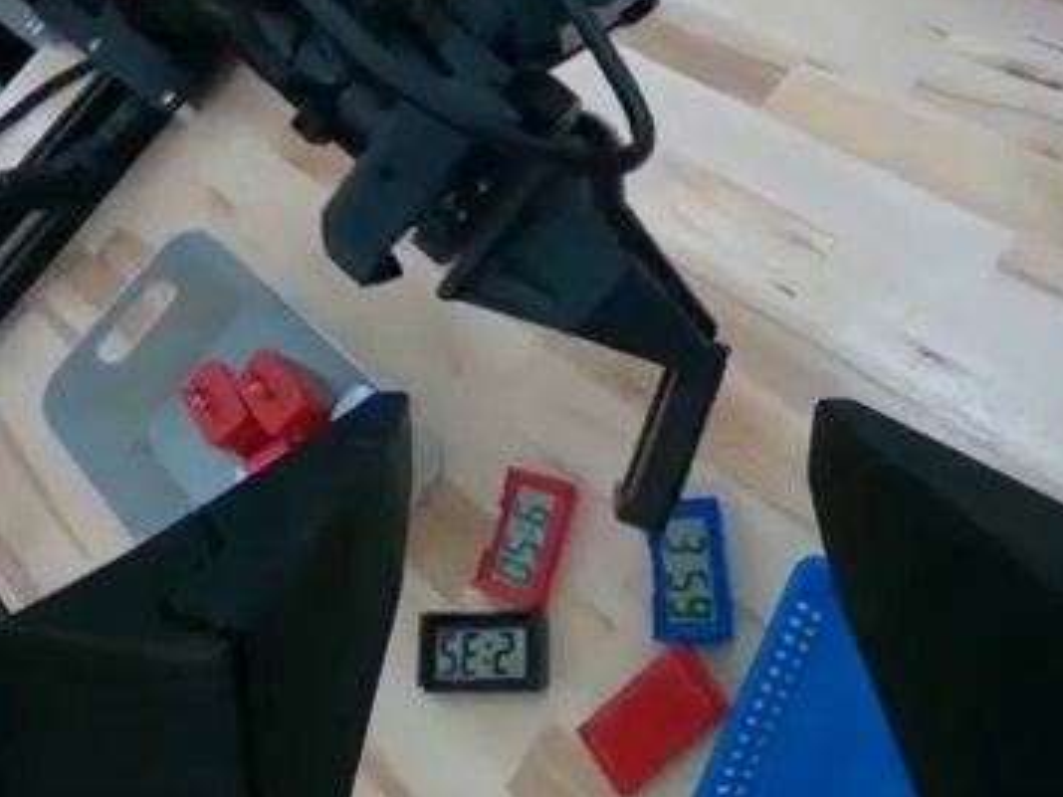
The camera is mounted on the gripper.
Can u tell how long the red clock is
66 mm or so.
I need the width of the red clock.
38 mm, roughly.
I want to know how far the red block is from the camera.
Depth: 425 mm.
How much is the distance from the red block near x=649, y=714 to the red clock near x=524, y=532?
They're about 103 mm apart.
